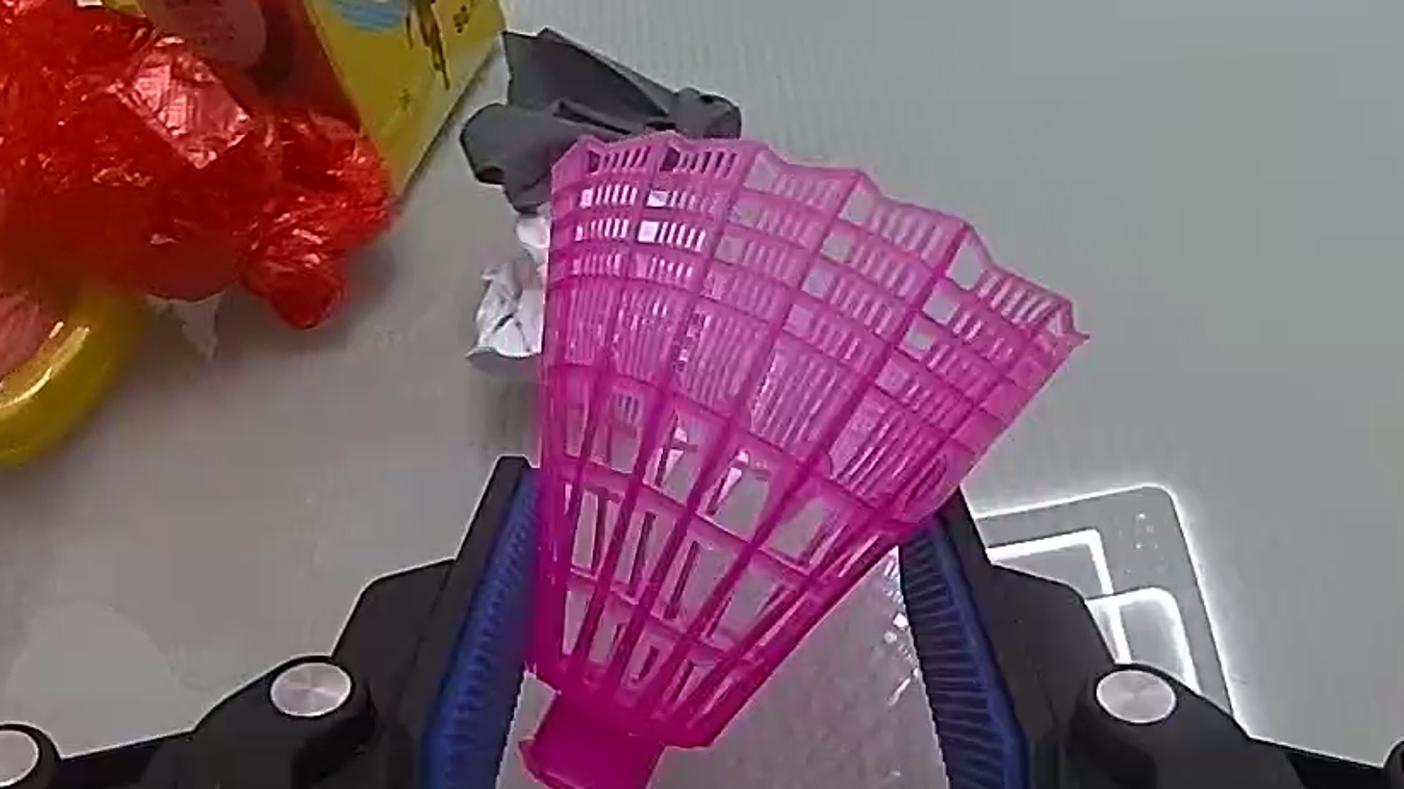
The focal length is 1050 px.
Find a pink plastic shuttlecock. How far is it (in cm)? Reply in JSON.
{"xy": [767, 422], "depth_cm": 9.9}
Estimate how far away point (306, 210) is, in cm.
20.0
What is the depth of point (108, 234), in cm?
18.8
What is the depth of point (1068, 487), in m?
0.165
